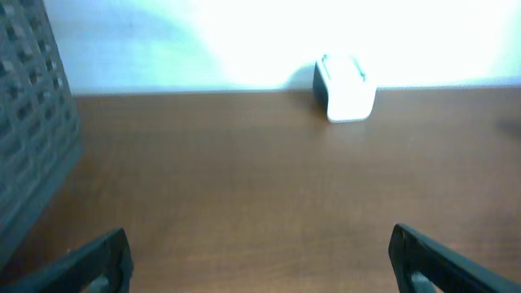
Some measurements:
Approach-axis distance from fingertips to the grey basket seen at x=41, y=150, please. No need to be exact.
0.20 meters
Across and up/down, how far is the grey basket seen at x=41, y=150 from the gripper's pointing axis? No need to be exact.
0.26 meters left / 0.06 meters down
